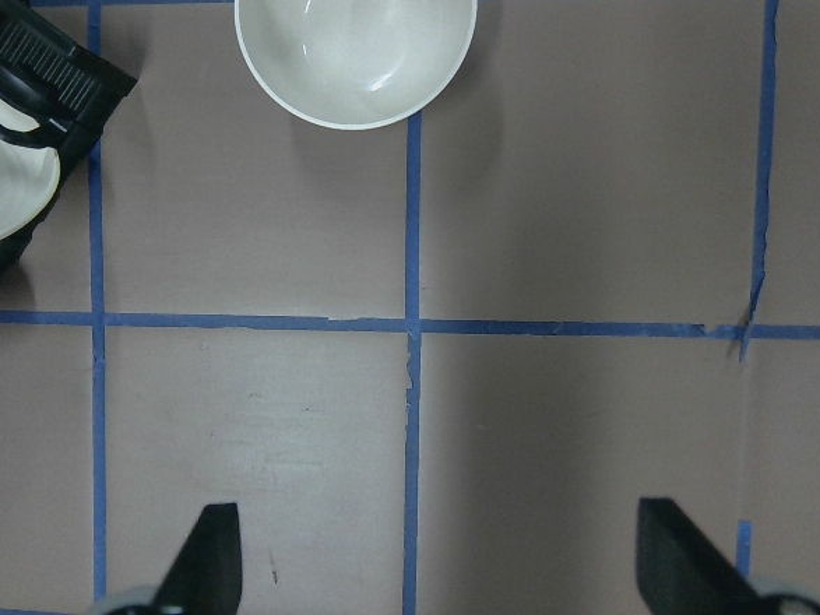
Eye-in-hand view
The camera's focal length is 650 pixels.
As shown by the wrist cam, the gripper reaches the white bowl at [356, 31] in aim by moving up.
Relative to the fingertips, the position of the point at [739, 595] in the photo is lower.
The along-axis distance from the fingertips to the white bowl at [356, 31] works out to 0.319 meters.
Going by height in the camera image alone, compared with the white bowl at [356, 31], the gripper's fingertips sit lower.
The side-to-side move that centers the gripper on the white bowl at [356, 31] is 0.034 meters to the left.
